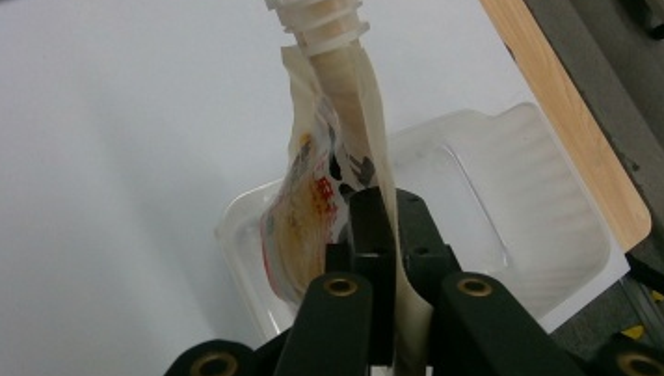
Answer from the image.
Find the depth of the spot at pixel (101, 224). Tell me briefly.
The depth is 268mm.

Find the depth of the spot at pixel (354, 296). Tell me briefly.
The depth is 70mm.

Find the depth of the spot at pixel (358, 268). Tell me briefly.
The depth is 82mm.

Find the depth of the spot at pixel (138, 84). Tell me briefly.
The depth is 301mm.

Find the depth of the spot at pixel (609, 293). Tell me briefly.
The depth is 1117mm.

